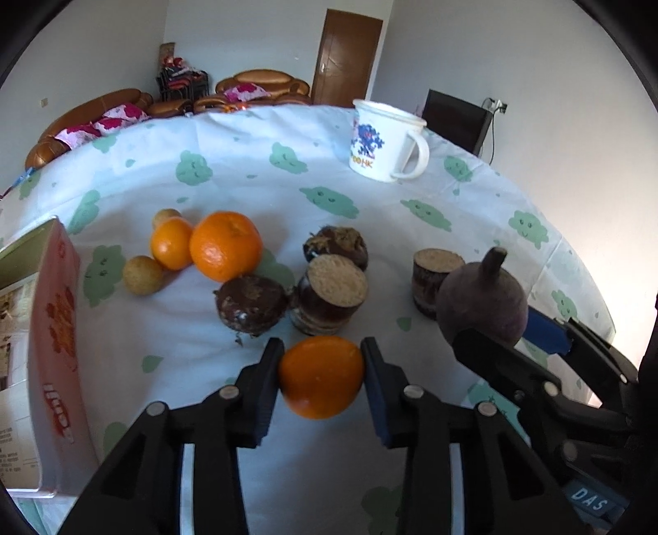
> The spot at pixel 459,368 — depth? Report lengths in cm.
The spot at pixel 459,368 sits about 14.0 centimeters away.
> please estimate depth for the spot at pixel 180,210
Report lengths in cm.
Around 20.2 centimeters.
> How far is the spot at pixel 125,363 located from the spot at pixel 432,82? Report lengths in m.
About 2.681 meters.
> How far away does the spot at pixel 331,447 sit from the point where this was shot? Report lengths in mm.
I'd say 102 millimeters.
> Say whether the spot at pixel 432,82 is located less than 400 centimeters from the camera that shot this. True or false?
true
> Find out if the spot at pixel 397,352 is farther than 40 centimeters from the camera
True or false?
false
